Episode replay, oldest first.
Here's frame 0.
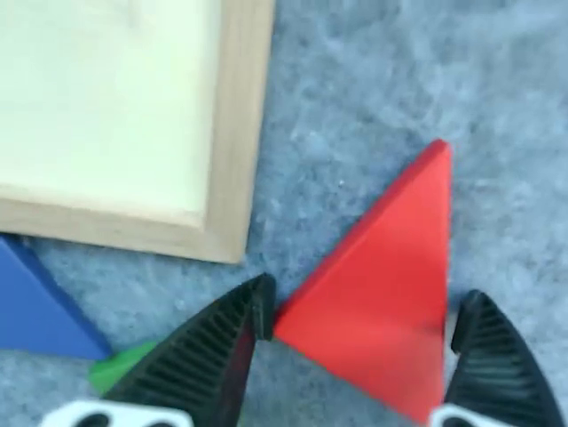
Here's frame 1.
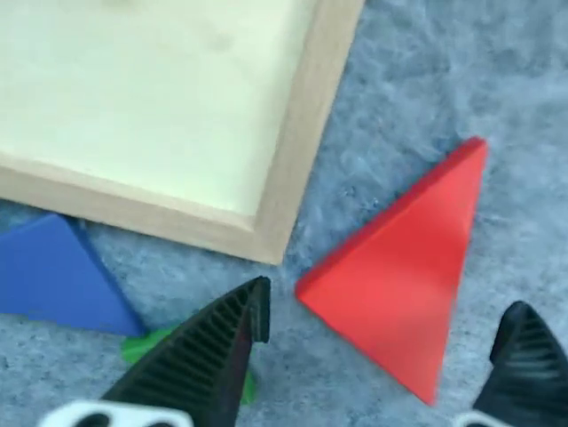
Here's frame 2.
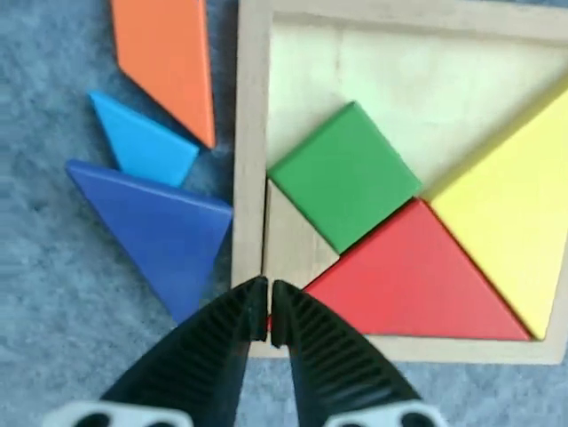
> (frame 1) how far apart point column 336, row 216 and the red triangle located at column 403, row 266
2.4 centimetres
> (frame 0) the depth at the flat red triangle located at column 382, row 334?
It's 10.7 centimetres away.
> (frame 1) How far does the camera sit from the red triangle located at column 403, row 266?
Its depth is about 11.3 centimetres.
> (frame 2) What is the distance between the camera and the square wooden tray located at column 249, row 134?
I'd say 12.1 centimetres.
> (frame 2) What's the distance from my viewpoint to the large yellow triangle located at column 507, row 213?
Looks like 13.0 centimetres.
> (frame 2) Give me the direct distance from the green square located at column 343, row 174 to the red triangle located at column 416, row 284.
About 4.5 centimetres apart.
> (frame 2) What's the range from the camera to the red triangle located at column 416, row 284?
I'd say 13.4 centimetres.
